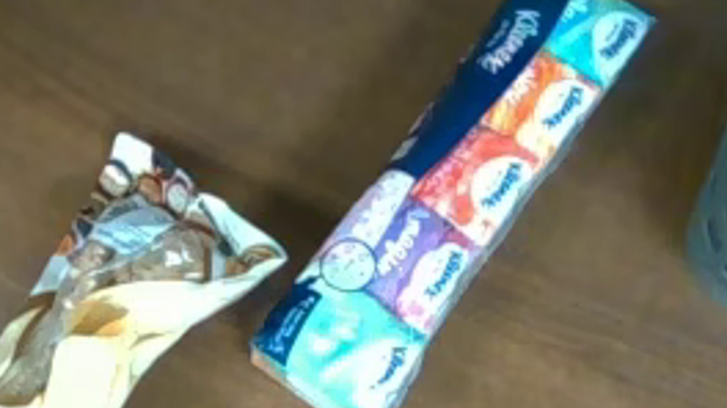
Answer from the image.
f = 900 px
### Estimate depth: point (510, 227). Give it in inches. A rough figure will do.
Maybe 20 in.

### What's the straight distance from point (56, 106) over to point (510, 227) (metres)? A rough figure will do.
Approximately 0.26 m.

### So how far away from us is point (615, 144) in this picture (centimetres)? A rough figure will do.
Maybe 54 cm.

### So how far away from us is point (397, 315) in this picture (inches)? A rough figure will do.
17 in or so.

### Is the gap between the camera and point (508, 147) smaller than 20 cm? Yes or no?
no

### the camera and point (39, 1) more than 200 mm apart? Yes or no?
yes

